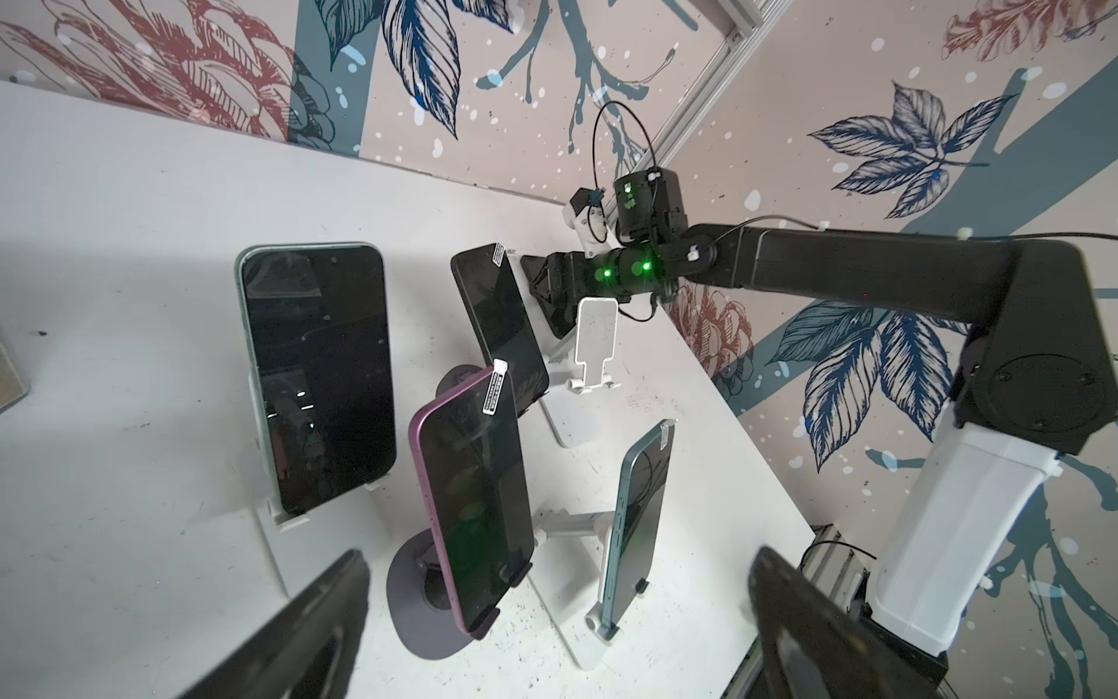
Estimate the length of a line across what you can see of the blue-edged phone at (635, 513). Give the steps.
Real span ≈ 15.7 cm
Endpoints: (614, 632), (650, 430)
Span in pixels = √((650 − 614)² + (632 − 430)²) = 205 px
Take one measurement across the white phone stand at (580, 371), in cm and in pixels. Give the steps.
Real span ≈ 16.5 cm
Endpoints: (573, 447), (588, 297)
Span in pixels = √((588 − 573)² + (447 − 297)²) = 151 px
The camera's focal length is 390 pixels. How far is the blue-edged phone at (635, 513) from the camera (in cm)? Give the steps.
Distance from the camera = focal length × real span ÷ span in pixels = 390 × 15.7 ÷ 205 = 29.9 cm
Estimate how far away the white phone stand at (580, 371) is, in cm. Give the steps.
Distance from the camera = focal length × real span ÷ span in pixels = 390 × 16.5 ÷ 151 = 42.6 cm
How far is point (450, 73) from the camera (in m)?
0.558
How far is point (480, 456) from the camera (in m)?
0.228
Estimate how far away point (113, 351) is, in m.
0.274
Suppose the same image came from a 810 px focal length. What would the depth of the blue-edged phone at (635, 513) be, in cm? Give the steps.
Distance from the camera = focal length × real span ÷ span in pixels = 810 × 15.7 ÷ 205 = 62.0 cm
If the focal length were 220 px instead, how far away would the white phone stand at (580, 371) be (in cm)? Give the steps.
Distance from the camera = focal length × real span ÷ span in pixels = 220 × 16.5 ÷ 151 = 24.0 cm
